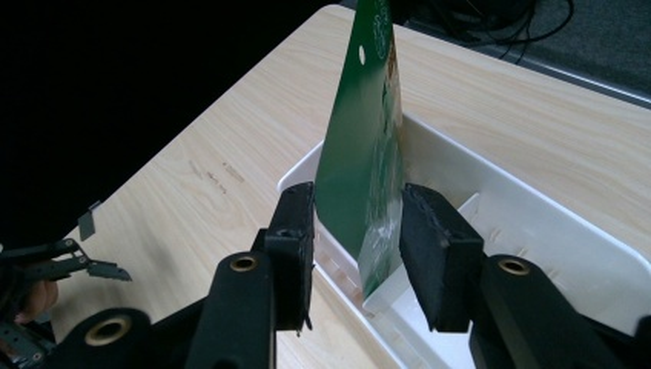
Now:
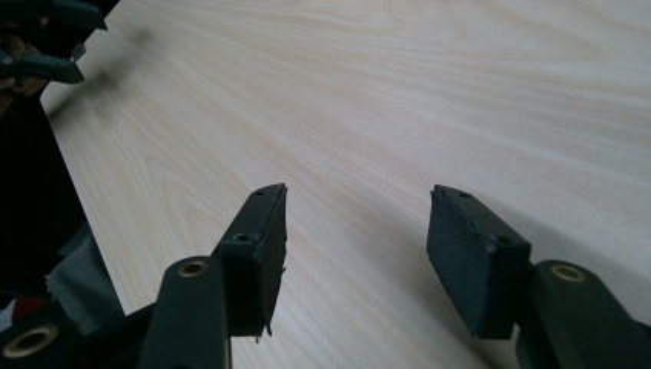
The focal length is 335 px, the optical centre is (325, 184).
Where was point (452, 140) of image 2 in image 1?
out of view
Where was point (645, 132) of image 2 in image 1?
out of view
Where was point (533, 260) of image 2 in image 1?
on the gripper
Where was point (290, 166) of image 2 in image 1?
out of view
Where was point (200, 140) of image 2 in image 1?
out of view
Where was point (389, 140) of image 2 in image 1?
out of view
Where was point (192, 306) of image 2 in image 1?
on the gripper
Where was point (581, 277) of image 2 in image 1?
on the gripper
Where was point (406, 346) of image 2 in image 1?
out of view
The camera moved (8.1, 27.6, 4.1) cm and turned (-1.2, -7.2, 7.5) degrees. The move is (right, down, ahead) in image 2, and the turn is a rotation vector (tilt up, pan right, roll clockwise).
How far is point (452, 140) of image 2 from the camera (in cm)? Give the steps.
Same point in image 1: out of view, so can't triangulate
Depth by eye ≈ 14.6 cm
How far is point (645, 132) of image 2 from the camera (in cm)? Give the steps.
Same point in image 1: out of view, so can't triangulate
Depth by eye ≈ 11.4 cm
